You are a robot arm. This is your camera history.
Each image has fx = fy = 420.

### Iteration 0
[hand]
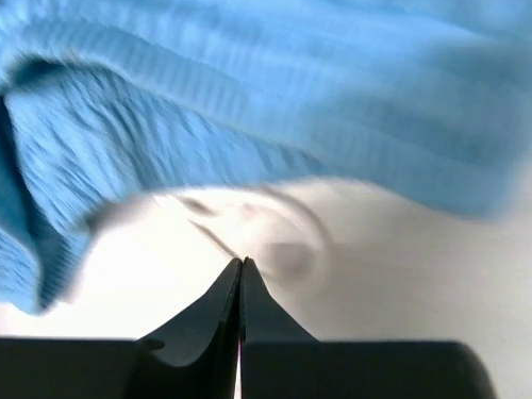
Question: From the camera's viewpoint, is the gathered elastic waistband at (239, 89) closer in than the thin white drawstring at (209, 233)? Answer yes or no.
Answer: Yes

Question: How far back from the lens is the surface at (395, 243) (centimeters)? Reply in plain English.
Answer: The z-distance from the camera to the surface at (395, 243) is 14.6 cm.


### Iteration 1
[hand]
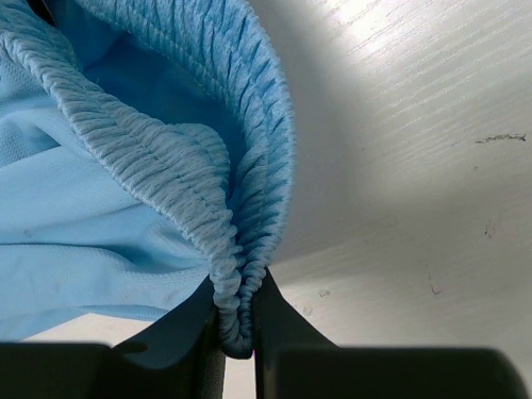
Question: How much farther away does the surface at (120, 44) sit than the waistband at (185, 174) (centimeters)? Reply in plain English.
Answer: The surface at (120, 44) is more remote from the camera than the waistband at (185, 174) by 2.9 cm.

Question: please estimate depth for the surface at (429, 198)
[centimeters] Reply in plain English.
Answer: The distance from the camera to the surface at (429, 198) comes out to 16.6 cm.

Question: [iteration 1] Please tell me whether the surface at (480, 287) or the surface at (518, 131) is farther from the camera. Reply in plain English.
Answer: Between the surface at (480, 287) and the surface at (518, 131), the greater distance from the camera belongs to the surface at (480, 287).


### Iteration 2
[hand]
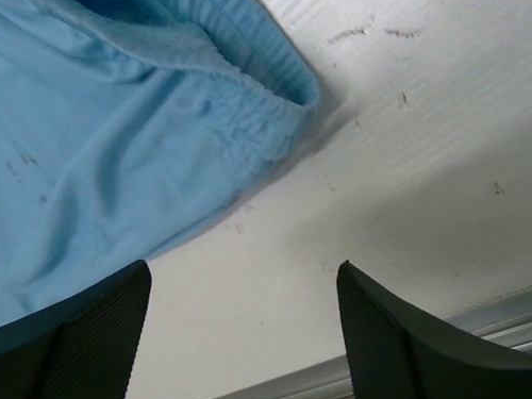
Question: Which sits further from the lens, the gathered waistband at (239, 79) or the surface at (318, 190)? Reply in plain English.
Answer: In terms of distance to the camera, between the surface at (318, 190) and the gathered waistband at (239, 79) the larger belongs to the surface at (318, 190).

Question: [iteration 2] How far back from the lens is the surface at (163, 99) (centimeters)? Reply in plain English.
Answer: The estimated depth of the surface at (163, 99) from the camera is 21.1 cm.

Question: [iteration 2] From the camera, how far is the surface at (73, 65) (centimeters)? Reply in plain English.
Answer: The distance from the camera to the surface at (73, 65) comes out to 23.0 cm.

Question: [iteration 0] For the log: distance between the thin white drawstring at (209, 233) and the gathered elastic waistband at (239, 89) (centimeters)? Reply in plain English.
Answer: Between the thin white drawstring at (209, 233) and the gathered elastic waistband at (239, 89), the distance is 6.9 cm.

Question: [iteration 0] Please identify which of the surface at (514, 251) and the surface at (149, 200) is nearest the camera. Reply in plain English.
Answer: In the comparison between the surface at (514, 251) and the surface at (149, 200), the closer to the camera is the surface at (514, 251).

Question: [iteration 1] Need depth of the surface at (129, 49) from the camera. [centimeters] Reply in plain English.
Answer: The distance from the camera to the surface at (129, 49) is 16.6 cm.

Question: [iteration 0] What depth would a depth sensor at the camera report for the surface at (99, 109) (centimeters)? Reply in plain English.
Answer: The range from the camera to the surface at (99, 109) is 14.7 cm.

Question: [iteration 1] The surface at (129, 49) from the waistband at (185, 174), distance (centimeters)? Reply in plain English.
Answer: Going straight from the surface at (129, 49) to the waistband at (185, 174) covers 6.5 cm.

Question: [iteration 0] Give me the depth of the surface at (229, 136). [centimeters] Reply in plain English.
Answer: The range from the camera to the surface at (229, 136) is 14.3 cm.

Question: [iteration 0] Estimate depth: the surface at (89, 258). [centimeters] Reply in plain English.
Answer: The distance from the camera to the surface at (89, 258) is 21.2 cm.

